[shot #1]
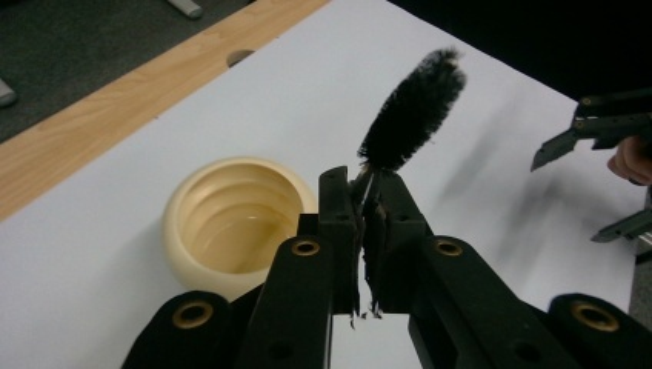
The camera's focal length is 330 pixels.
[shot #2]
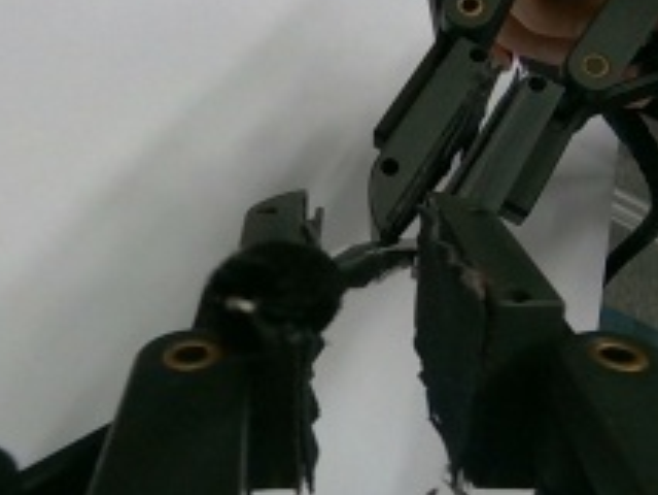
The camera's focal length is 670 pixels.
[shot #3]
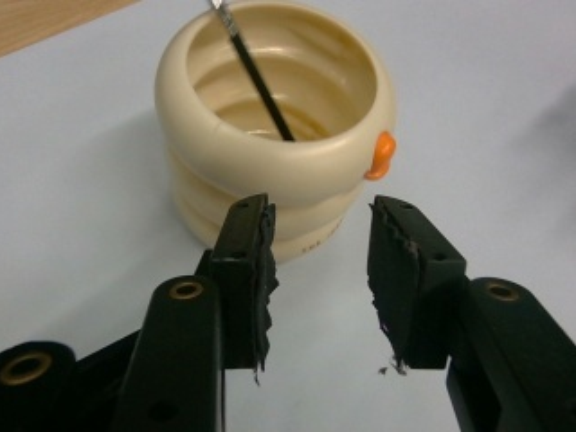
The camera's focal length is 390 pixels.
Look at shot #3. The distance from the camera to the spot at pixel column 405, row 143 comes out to 28cm.
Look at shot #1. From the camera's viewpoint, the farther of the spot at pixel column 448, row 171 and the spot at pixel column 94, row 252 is the spot at pixel column 448, row 171.
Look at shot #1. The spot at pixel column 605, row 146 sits 30cm from the camera.
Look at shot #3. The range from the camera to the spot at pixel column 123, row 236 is 22cm.
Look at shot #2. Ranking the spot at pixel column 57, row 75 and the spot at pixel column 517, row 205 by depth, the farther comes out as the spot at pixel column 57, row 75.
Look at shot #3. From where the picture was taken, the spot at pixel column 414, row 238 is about 8cm away.
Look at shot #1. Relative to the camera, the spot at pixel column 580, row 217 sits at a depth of 37cm.
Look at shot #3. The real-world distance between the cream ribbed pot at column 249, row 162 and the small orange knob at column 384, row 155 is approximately 5cm.
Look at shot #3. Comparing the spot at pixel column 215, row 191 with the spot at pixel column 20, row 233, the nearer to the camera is the spot at pixel column 215, row 191.
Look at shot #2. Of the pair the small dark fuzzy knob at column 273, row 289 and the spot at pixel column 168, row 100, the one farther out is the spot at pixel column 168, row 100.
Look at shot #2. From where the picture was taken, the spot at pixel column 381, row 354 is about 22cm away.
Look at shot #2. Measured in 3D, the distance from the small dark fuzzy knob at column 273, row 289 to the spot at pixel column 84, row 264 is 15cm.
